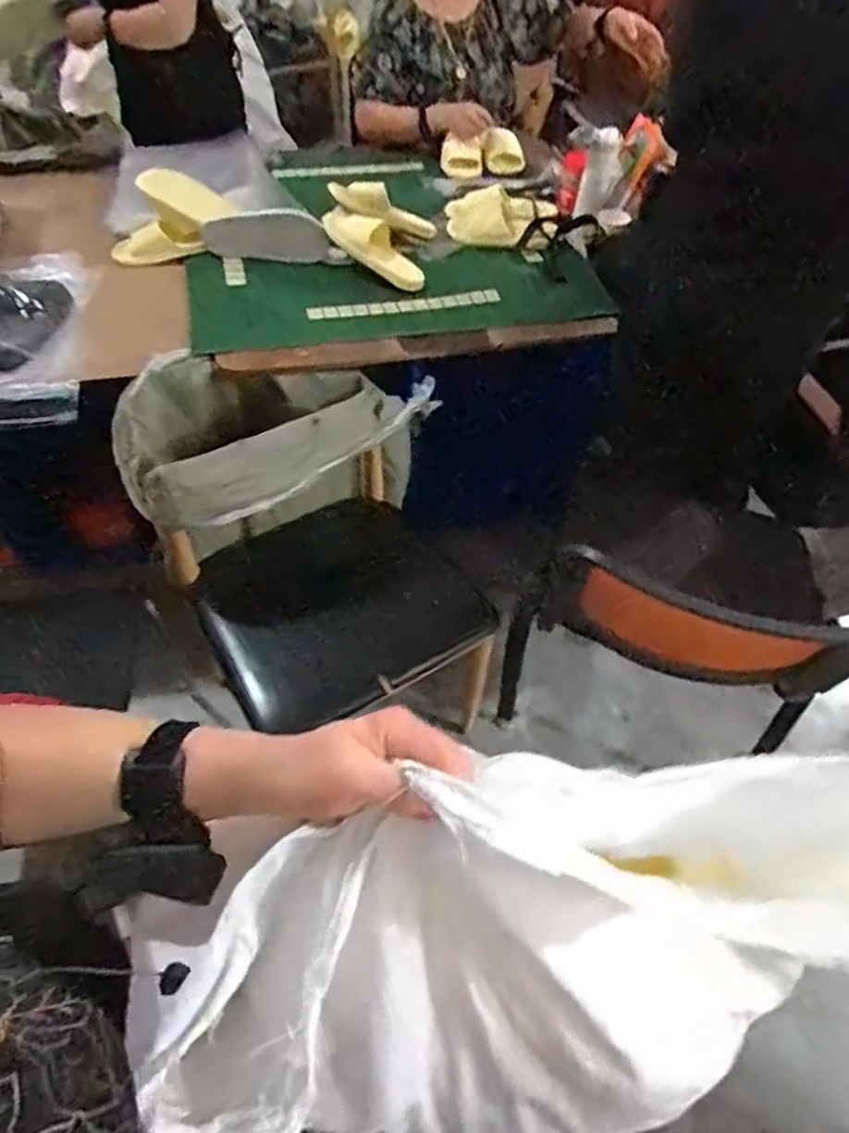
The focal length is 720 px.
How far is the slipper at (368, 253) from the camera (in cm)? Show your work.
Edge pixels: (323, 215), (424, 283)
Actual span across the line of sight ≈ 27.7 cm
Span in pixels = √((424 - 323)² + (283 - 215)²) = 122 px
Distance = focal length × actual span / span in pixels = 720 × 27.7 / 122 = 163.5 cm
